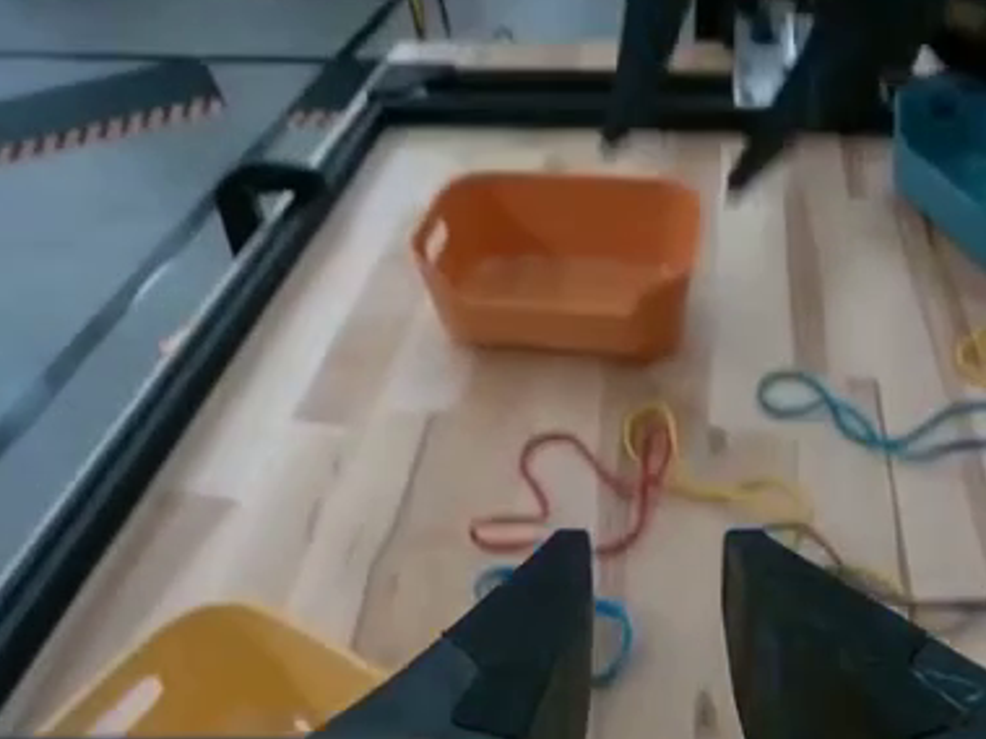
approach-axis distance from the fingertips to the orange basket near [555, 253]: 0.435 meters.
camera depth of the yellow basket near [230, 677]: 0.306 meters.
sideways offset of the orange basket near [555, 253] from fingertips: Left by 0.029 meters.
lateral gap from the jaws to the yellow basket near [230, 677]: Left by 0.139 meters.
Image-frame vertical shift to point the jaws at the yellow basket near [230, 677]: Down.
